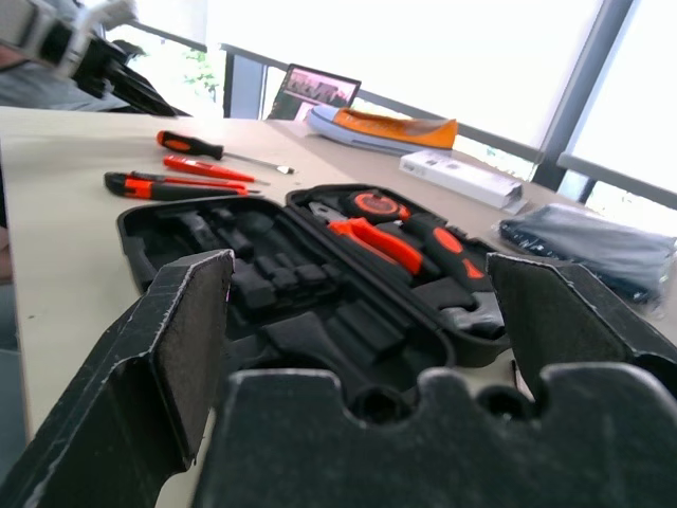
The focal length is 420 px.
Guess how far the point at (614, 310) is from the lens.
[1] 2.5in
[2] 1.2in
[1]
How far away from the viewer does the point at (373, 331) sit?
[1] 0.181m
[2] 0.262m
[2]
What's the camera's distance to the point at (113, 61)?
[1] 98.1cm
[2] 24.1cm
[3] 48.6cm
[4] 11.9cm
[3]
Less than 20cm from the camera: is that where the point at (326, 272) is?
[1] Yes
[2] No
[2]
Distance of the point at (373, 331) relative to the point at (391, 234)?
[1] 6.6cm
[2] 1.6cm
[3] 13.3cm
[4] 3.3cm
[3]
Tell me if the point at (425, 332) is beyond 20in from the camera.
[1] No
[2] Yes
[1]
